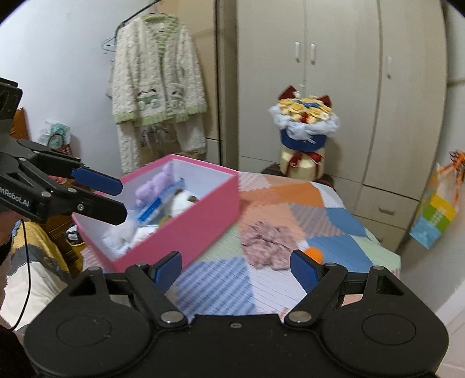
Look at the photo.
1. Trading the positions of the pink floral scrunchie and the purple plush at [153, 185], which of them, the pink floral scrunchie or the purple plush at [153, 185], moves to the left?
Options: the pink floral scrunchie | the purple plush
the pink floral scrunchie
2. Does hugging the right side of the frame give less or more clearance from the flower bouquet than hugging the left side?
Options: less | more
less
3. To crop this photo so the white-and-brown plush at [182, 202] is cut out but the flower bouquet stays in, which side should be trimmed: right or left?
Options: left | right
left
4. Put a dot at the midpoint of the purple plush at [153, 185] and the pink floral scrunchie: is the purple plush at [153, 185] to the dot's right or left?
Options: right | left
left
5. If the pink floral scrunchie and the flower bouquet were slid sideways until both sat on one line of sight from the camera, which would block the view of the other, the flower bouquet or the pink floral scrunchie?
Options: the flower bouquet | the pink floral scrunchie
the pink floral scrunchie
